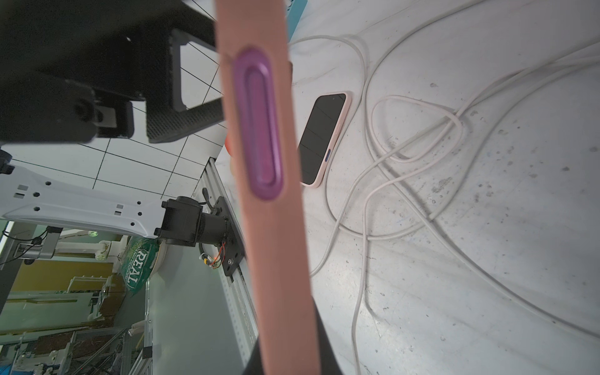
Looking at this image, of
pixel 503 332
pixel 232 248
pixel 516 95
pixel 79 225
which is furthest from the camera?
pixel 232 248

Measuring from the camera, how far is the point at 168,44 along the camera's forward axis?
9.6cm

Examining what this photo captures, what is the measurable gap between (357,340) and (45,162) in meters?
0.795

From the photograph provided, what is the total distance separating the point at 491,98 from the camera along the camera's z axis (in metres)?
0.207

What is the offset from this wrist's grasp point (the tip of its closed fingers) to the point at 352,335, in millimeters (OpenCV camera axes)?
(68, 108, 147)

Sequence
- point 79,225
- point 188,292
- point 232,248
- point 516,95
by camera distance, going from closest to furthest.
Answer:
point 516,95 < point 79,225 < point 232,248 < point 188,292

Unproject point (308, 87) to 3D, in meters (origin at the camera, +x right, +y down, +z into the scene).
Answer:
(0.032, -0.193, 0.433)

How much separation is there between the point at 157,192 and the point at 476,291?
31.88 inches

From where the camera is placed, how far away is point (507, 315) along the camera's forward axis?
163 mm

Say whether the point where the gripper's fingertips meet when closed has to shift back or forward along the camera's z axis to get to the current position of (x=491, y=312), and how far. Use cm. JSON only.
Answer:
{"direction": "forward", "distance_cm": 7.5}

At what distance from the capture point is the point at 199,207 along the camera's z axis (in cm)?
44.9

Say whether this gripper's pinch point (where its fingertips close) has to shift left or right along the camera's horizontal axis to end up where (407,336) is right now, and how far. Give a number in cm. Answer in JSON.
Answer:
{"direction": "right", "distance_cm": 11.1}

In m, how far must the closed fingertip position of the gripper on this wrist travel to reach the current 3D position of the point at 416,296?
0.174

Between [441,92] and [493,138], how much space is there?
0.252 feet

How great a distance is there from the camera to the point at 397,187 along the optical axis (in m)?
0.245

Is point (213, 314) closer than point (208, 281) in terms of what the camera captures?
Yes

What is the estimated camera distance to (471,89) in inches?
8.75

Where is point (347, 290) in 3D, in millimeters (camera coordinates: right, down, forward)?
(67, 119, 262)

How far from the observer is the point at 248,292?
1.312 ft

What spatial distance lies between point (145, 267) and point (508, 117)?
3.157ft

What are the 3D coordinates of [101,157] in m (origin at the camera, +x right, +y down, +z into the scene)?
(-0.537, -0.079, 0.588)

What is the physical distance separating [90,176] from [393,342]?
0.796 metres

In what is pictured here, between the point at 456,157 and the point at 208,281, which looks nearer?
the point at 456,157

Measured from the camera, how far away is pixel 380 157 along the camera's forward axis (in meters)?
0.277

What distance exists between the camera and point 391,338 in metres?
0.214

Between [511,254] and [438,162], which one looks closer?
[511,254]

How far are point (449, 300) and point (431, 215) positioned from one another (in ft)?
0.242
